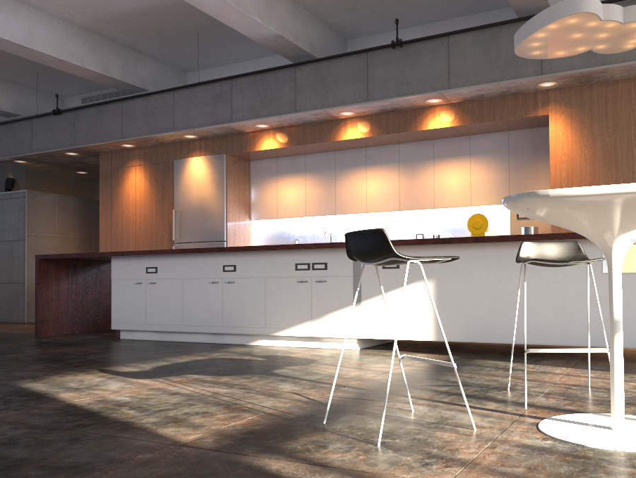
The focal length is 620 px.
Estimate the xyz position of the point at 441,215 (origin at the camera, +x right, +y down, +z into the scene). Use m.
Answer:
(1.64, -0.31, 8.17)

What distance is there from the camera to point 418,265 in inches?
206

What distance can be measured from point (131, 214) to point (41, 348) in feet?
13.3

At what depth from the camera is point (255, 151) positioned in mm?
8828

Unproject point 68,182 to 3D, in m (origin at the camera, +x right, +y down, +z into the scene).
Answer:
(-4.40, -0.99, 11.37)

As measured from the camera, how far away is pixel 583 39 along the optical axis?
17.2 ft

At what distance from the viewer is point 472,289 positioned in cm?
498

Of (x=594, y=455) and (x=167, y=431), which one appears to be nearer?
(x=594, y=455)

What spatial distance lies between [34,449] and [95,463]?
362mm

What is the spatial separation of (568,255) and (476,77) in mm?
3910

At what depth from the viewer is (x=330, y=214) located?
8.75 metres

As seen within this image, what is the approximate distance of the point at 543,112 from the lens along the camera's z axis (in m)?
6.82

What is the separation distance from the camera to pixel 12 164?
1083cm

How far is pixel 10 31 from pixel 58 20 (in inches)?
28.9

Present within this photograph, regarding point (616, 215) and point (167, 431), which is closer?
point (616, 215)

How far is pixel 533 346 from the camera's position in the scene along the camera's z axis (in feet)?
18.1

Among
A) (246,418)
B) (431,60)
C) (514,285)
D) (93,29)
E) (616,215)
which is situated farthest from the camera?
(93,29)

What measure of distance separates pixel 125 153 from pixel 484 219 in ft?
19.0

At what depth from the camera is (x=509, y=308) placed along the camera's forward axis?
15.8 feet

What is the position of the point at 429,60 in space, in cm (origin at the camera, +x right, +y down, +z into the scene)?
(125, -201, 702)

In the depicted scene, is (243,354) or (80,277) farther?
(80,277)

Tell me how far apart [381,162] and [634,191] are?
6.38m

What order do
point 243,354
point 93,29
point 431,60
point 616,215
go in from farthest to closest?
point 93,29 → point 431,60 → point 243,354 → point 616,215
